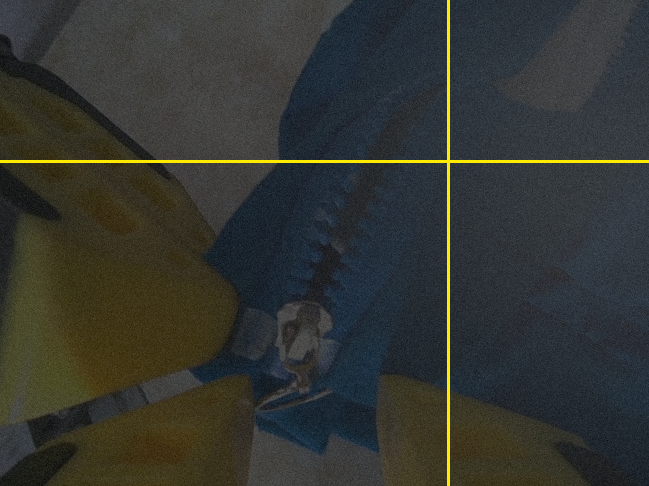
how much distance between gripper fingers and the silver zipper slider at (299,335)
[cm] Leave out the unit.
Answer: 1.9
